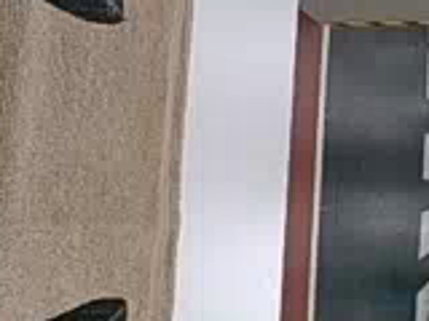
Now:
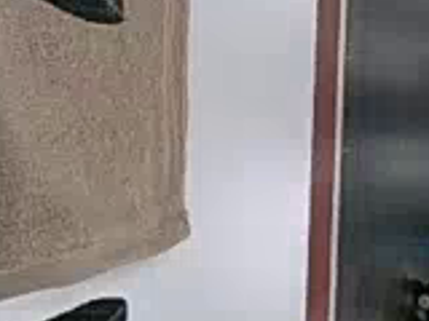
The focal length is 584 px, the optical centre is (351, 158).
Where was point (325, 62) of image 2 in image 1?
[305, 121]
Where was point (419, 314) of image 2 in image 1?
out of view
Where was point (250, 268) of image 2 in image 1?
out of view
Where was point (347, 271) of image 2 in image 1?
out of view
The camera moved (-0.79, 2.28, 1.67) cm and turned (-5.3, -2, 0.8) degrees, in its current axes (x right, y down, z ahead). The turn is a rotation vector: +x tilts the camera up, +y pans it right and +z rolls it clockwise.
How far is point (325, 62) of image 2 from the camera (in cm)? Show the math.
Same point in image 1: (305, 121)
Lens distortion: small
Without the rotation = (305, 121) rotated by (5.3, 2, -0.8) degrees = (324, 67)
Disparity in y = 67 - 62 = 5 px, too small to triangulate
Depth ≈ 302.0 cm
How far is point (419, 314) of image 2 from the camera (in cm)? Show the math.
Same point in image 1: out of view, so can't triangulate
Depth ≈ 559.1 cm
